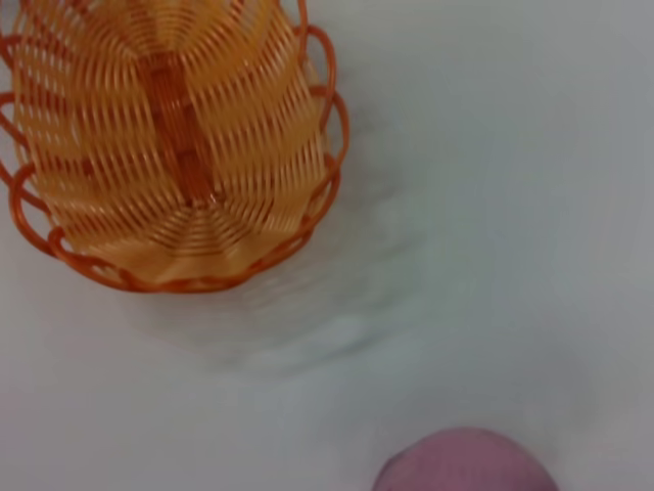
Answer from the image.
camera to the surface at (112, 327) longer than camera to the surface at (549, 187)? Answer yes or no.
No
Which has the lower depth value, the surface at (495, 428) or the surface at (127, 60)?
The surface at (495, 428)
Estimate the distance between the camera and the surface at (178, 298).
0.241 meters
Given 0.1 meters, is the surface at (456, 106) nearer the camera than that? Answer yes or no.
No
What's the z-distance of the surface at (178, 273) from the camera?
0.219 meters
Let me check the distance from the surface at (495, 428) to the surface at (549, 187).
0.106 meters
